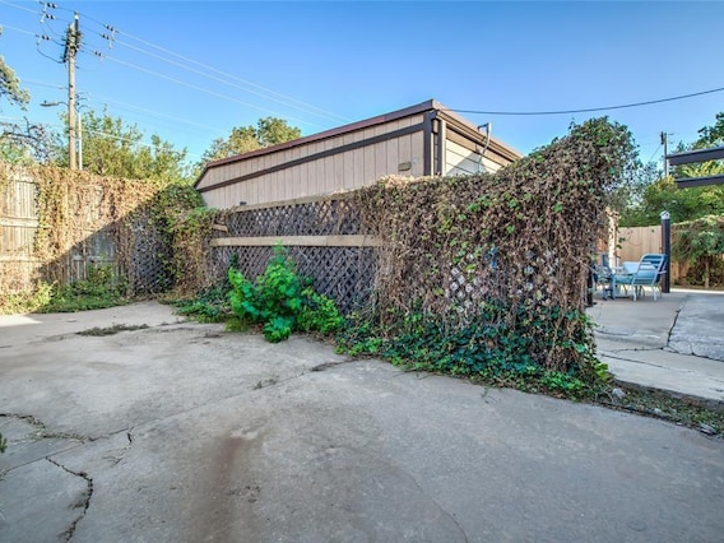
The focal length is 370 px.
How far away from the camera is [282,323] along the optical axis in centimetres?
409

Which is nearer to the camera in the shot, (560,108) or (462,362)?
(462,362)

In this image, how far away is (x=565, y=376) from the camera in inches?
101

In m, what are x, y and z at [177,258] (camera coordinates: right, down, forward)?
(-3.70, -0.27, 7.49)

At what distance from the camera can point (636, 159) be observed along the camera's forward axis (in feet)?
8.49

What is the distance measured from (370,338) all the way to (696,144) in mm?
22294

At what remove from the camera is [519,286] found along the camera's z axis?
2857mm

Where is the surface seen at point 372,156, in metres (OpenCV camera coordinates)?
(0.16, -1.68, 5.43)

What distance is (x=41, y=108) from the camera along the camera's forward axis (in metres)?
14.9

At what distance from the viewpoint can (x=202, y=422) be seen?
2.02m

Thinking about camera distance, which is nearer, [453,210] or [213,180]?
[453,210]

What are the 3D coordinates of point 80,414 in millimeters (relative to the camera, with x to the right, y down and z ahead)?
(-1602, 818, 2124)

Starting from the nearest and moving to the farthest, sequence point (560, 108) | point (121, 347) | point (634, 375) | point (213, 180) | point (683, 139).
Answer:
1. point (634, 375)
2. point (121, 347)
3. point (213, 180)
4. point (560, 108)
5. point (683, 139)

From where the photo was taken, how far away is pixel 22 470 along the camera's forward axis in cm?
156

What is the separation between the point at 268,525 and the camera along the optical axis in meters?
1.23

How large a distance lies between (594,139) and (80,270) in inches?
320

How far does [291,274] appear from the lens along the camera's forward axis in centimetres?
424

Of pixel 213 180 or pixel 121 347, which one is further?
pixel 213 180

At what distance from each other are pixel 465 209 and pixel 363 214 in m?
1.20

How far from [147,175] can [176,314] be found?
1277 cm

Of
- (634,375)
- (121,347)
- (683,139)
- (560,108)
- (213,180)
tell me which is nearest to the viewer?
(634,375)

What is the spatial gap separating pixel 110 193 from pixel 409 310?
679 centimetres

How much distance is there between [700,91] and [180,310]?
1331 cm
